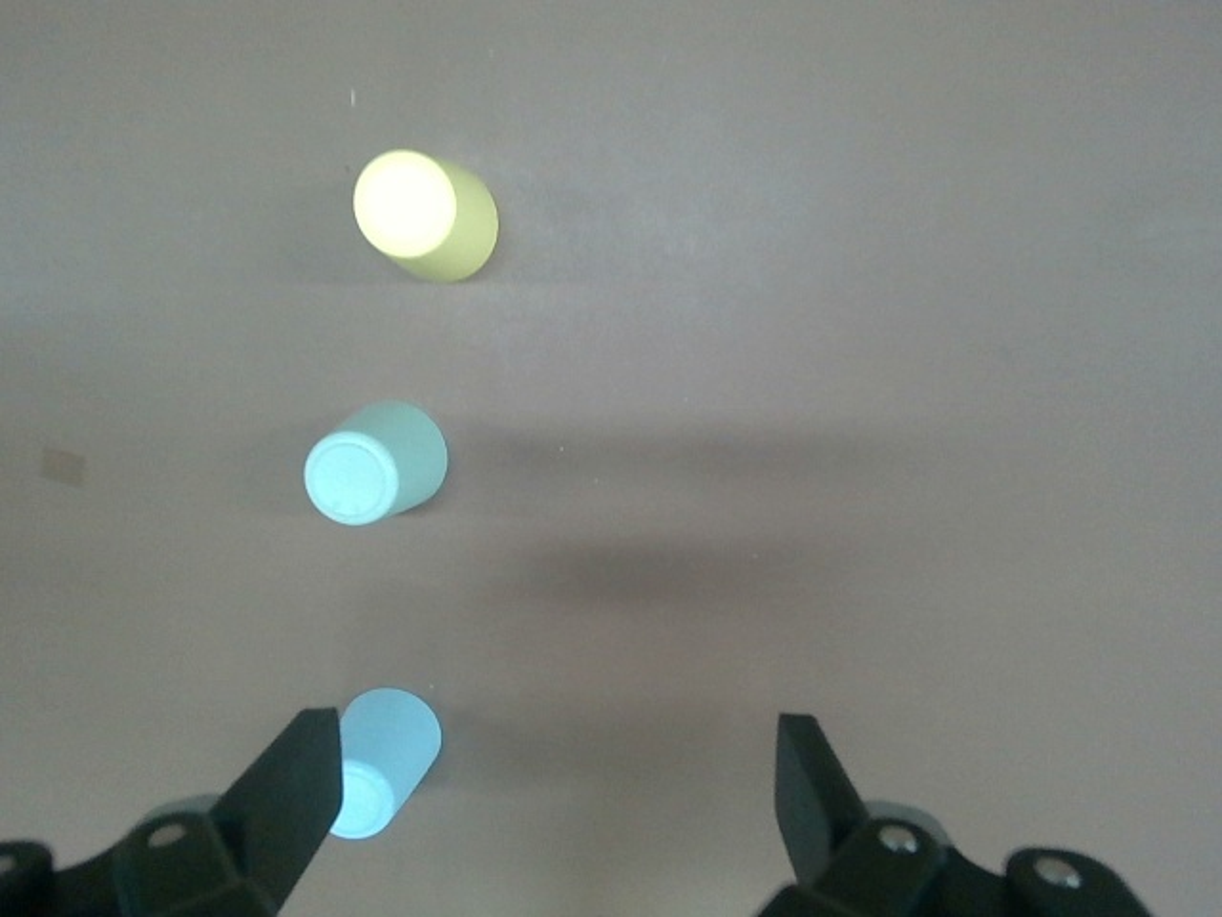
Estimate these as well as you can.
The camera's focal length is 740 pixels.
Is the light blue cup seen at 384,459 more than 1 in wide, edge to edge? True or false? True
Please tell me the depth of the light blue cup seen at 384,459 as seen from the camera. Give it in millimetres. ~426 mm
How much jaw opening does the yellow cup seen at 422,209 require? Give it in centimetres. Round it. ~6 cm
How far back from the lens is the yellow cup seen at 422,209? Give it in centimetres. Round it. ~40 cm
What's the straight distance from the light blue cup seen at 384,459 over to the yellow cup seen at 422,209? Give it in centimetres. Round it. ~14 cm
